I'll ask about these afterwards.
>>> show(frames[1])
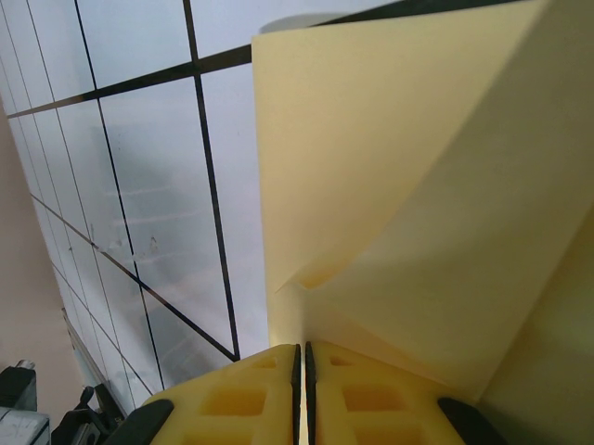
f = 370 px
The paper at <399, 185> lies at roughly 64 mm from the camera.
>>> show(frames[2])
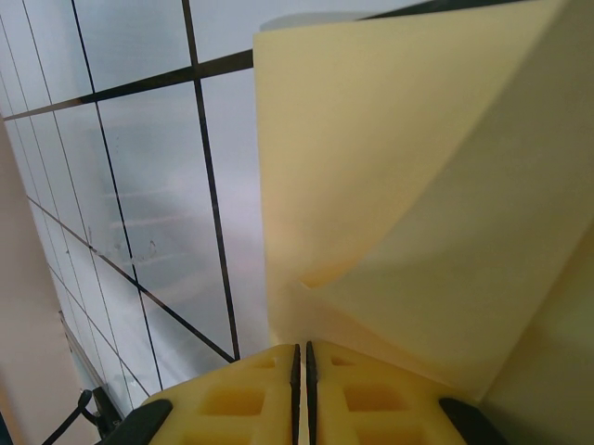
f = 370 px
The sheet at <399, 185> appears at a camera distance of 64 mm.
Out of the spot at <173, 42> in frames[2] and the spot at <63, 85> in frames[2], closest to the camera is the spot at <173, 42> in frames[2].
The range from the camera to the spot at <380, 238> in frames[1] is 70 mm.
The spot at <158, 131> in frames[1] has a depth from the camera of 133 mm.
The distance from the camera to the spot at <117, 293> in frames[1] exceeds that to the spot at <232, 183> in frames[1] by 151 mm.
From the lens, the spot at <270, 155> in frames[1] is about 87 mm away.
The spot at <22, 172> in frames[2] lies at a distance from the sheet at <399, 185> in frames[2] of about 541 mm.
